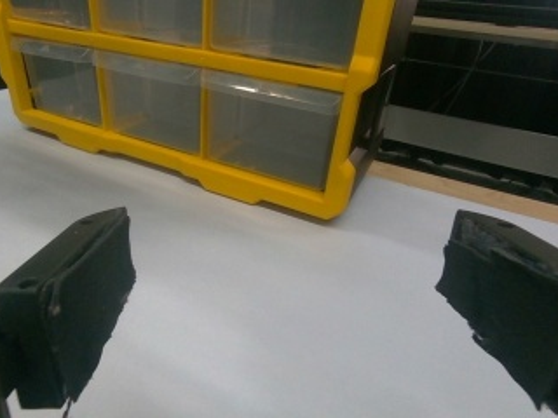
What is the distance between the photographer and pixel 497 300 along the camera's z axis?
8.4cm

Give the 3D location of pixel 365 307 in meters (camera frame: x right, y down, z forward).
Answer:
(0.053, 0.061, 0.241)

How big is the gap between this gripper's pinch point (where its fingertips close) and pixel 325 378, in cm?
11.5

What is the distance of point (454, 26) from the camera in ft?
4.037

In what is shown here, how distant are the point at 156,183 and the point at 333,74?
187 mm

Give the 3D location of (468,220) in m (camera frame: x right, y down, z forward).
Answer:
(0.044, 0.003, 0.093)

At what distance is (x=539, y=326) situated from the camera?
2.92 inches

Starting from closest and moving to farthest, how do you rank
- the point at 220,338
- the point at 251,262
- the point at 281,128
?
the point at 220,338 → the point at 251,262 → the point at 281,128

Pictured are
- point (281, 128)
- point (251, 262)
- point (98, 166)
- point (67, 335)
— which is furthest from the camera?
point (98, 166)

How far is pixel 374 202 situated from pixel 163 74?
0.221 meters

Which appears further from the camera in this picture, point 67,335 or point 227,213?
point 227,213

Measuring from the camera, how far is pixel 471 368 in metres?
0.211

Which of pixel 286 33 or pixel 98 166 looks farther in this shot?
pixel 98 166

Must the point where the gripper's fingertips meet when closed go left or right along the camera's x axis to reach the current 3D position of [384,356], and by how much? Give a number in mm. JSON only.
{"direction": "right", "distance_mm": 57}

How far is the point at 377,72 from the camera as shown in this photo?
25.9 centimetres

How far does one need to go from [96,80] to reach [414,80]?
5.139ft

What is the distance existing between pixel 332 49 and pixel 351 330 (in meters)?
0.185

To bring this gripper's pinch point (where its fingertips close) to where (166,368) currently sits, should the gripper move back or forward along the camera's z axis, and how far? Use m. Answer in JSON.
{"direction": "forward", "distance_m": 0.073}

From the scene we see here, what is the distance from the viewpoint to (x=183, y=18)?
0.297 m

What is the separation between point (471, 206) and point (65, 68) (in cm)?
42.9

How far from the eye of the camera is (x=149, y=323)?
208 mm

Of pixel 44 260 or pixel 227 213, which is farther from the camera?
pixel 227 213

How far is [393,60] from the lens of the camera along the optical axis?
0.317m

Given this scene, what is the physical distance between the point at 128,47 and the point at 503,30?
1216 mm

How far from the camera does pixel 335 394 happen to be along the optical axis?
0.186 metres

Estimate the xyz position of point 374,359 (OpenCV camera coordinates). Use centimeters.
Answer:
(5.0, 8.1, 20.7)

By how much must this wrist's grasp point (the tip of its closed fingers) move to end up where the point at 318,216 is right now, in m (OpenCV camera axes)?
(0.031, 0.000, 0.198)
